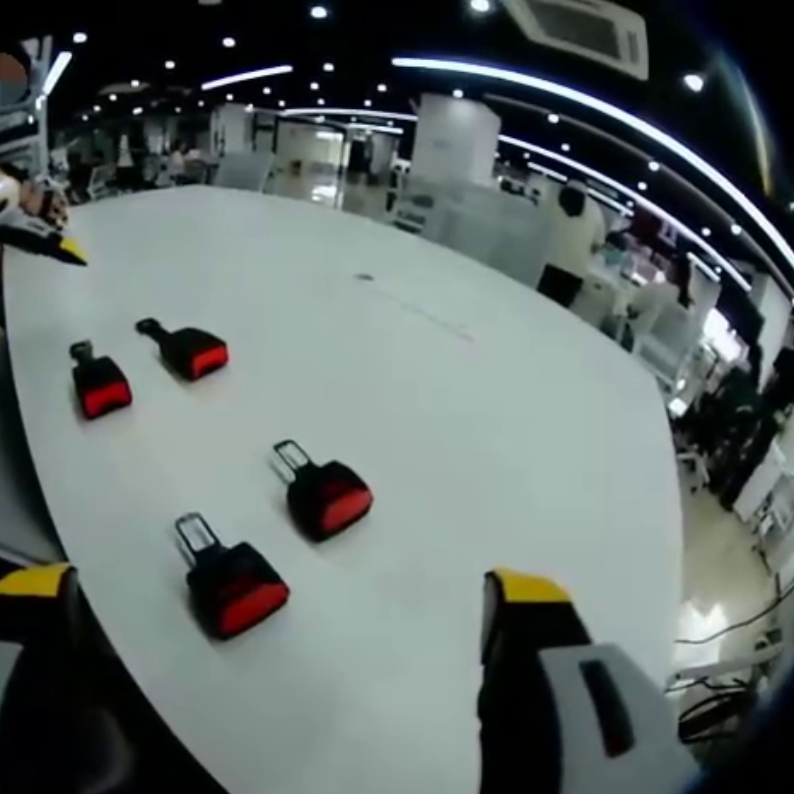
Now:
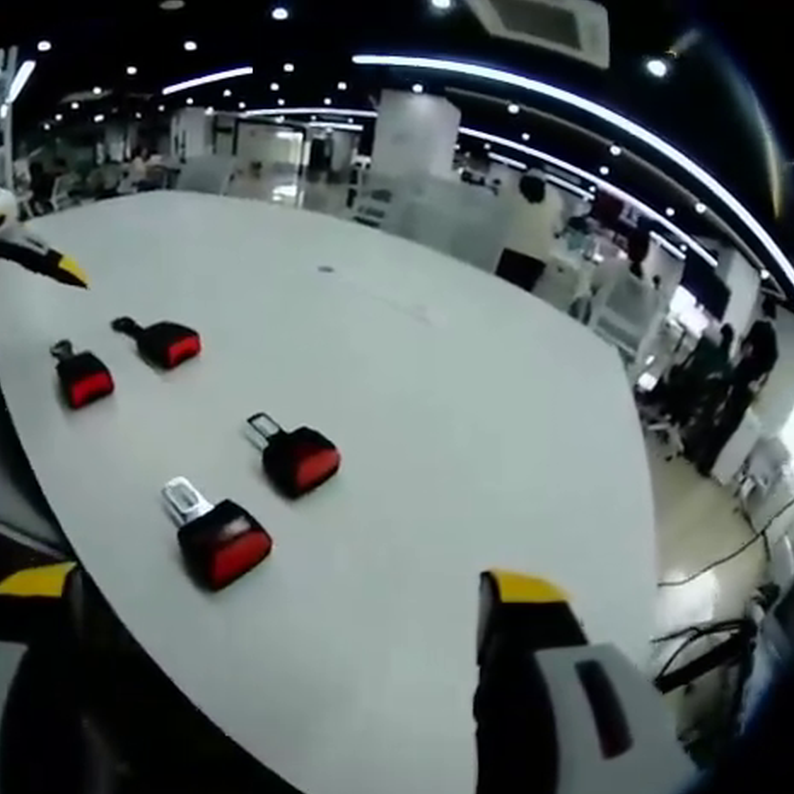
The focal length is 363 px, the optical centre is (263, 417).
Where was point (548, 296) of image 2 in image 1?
[586, 314]
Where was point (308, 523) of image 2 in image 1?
[332, 568]
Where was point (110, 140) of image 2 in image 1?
[148, 133]
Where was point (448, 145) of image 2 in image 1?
[488, 153]
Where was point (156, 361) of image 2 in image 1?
[179, 370]
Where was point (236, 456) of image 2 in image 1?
[259, 488]
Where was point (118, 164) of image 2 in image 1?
[157, 157]
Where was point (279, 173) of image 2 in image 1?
[318, 173]
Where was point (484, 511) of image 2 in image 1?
[516, 560]
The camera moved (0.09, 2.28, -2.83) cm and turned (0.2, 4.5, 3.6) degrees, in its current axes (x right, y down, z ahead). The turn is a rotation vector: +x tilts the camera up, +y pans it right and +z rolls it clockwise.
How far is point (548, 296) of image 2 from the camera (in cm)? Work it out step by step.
Match in image 1: (586, 314)
Lens distortion: too large to triangulate
Depth ≈ 198.3 cm
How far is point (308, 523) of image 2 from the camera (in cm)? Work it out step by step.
Match in image 1: (332, 568)
Lens distortion: too large to triangulate
Depth ≈ 26.0 cm
